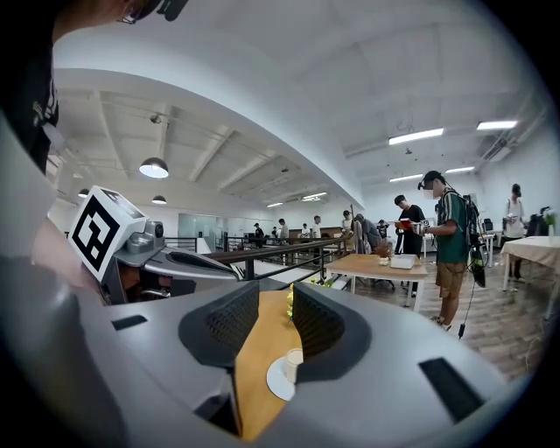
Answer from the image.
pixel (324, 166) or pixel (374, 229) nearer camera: Pixel (324, 166).
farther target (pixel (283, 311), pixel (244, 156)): Pixel (244, 156).
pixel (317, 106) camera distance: 2.1 m.
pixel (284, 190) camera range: 6.1 m.
